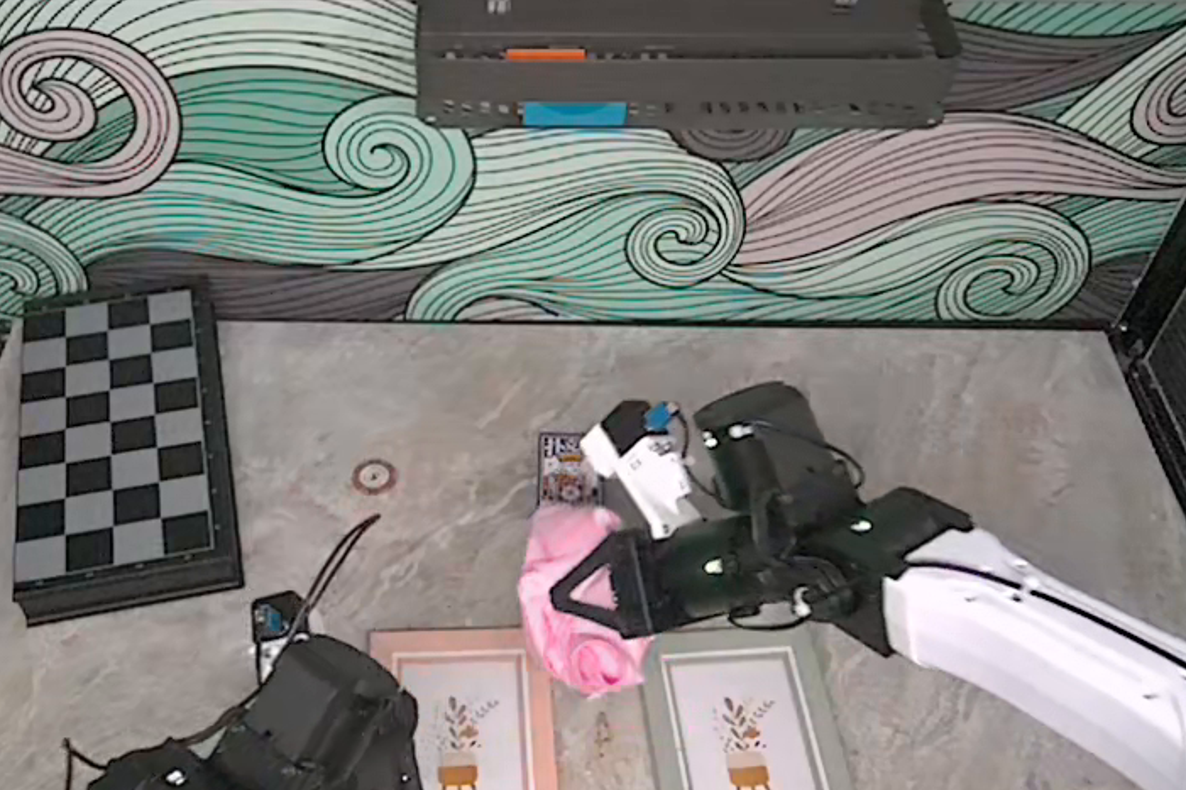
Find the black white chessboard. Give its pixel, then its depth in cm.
(124, 479), 107.0 cm
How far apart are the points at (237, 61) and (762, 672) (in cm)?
67.5
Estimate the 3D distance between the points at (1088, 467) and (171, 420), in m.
0.85
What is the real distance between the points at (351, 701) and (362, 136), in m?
0.63
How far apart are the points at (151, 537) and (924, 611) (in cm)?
66.6
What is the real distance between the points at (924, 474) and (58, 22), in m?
0.85
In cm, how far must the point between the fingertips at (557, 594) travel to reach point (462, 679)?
17.7
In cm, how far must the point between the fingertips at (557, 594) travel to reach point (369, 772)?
18.1
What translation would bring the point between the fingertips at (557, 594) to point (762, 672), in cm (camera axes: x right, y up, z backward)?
16.7, -7.8, -12.5
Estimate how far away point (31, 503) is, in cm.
105.6
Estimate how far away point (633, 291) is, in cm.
124.4
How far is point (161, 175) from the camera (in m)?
1.15
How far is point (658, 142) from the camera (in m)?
1.14
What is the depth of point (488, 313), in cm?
126.3
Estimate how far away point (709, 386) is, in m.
1.20
